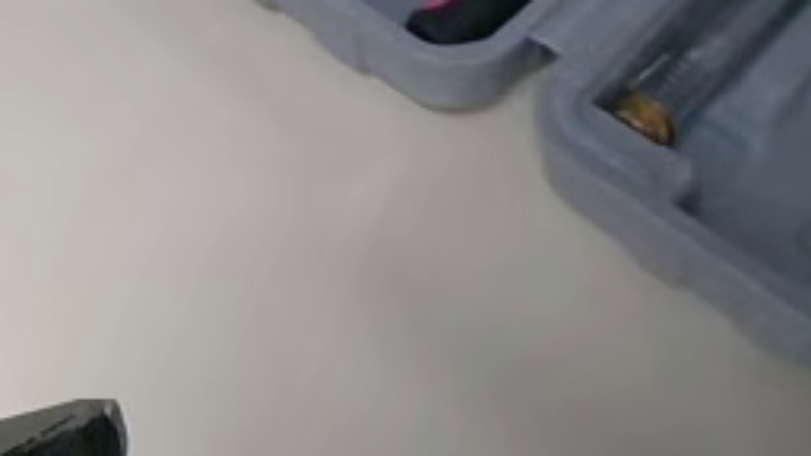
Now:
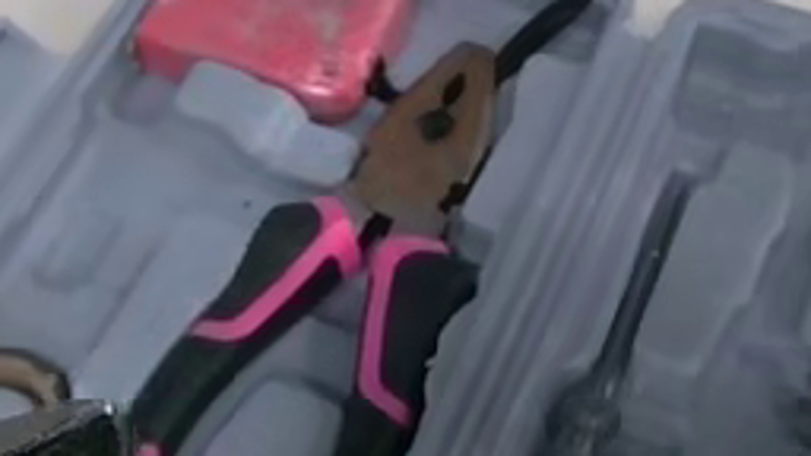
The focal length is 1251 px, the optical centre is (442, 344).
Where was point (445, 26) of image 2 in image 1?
out of view
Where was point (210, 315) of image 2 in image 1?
out of view
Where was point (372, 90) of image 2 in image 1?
out of view
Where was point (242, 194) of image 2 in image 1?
out of view
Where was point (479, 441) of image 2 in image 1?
out of view
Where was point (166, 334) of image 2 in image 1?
out of view
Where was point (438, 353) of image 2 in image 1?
out of view
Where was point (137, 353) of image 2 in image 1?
out of view
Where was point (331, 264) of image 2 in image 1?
out of view
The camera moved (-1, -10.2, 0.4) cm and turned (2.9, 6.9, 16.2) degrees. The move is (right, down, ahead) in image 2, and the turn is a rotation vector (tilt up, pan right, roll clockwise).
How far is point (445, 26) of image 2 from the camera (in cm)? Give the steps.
In image 1: out of view, so can't triangulate
Estimated depth ≈ 31.8 cm
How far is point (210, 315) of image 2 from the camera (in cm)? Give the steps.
In image 1: out of view, so can't triangulate
Estimated depth ≈ 27.1 cm
